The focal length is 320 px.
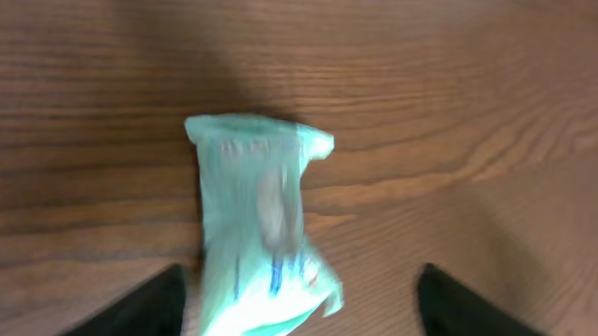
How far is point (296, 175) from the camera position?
168 millimetres

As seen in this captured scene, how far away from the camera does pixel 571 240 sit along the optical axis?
38.4 centimetres

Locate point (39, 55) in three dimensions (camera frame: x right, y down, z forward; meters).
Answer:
(-0.130, -0.056, 0.156)

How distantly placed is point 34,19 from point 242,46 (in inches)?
4.34

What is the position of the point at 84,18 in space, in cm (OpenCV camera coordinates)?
(-11.6, -8.1, 16.9)

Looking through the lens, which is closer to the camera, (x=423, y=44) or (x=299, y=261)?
(x=299, y=261)

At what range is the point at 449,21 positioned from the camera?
13.39 inches

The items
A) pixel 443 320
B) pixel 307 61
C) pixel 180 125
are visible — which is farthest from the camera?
pixel 307 61

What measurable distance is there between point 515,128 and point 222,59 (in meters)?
0.35

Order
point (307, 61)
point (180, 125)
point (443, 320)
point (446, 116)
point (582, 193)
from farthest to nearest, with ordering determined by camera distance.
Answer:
point (582, 193) → point (446, 116) → point (307, 61) → point (180, 125) → point (443, 320)

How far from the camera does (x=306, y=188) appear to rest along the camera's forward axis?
217mm

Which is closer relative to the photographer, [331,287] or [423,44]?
[331,287]

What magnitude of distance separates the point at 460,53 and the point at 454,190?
0.15 m

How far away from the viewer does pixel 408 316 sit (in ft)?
0.79

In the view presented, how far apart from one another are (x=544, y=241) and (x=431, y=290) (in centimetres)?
36.5

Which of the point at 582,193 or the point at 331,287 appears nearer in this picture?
the point at 331,287

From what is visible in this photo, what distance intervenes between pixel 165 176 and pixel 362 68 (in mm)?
179

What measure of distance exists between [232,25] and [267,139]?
9.8 cm

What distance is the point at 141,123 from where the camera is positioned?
0.568 ft

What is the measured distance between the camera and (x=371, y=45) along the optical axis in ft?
0.90

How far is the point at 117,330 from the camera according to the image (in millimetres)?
60

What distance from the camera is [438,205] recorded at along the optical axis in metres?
0.28

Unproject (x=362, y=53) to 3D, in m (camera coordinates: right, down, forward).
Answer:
(0.054, -0.097, 0.267)
